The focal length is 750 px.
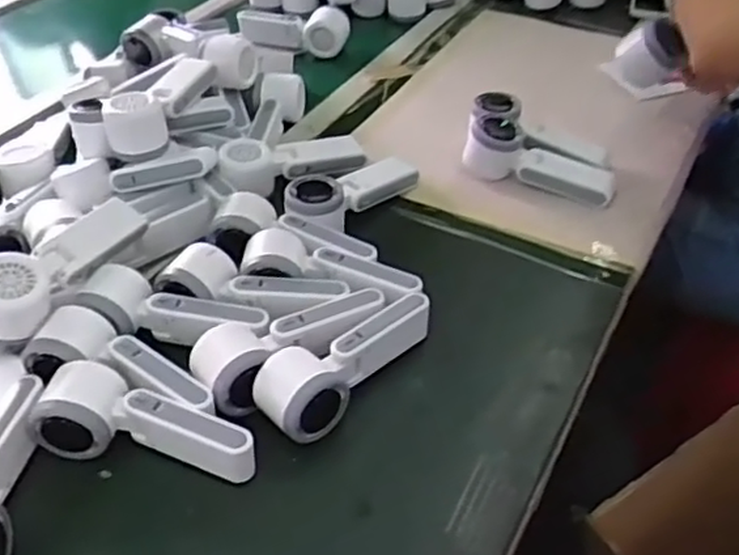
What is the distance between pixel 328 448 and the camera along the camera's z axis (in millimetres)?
573

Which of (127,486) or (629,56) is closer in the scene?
(127,486)

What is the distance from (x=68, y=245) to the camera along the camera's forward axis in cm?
63.7

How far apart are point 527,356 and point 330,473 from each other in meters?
0.196

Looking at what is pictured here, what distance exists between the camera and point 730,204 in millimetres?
877

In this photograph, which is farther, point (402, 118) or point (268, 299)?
point (402, 118)

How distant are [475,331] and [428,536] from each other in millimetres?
192

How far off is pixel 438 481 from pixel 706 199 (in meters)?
0.575

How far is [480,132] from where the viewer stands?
32.01 inches

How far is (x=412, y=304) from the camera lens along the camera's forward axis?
63.5 centimetres

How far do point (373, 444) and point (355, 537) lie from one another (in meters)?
0.077

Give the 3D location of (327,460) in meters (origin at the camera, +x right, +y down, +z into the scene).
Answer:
(-0.032, 0.138, 0.568)

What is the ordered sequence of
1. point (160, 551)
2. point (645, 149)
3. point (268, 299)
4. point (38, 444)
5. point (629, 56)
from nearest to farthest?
1. point (160, 551)
2. point (38, 444)
3. point (268, 299)
4. point (629, 56)
5. point (645, 149)

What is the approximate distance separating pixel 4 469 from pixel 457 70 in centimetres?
69.5

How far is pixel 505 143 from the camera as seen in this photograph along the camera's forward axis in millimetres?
799

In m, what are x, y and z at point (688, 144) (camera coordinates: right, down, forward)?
(0.362, -0.151, 0.844)

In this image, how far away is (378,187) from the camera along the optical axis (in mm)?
770

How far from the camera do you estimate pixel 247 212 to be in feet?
2.338

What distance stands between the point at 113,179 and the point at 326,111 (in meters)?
0.294

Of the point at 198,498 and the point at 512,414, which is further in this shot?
the point at 512,414

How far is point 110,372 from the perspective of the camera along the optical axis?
0.575 meters

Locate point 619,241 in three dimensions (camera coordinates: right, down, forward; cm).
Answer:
(25.4, -3.6, 75.5)

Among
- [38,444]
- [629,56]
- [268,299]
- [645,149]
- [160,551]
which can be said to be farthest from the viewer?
[645,149]
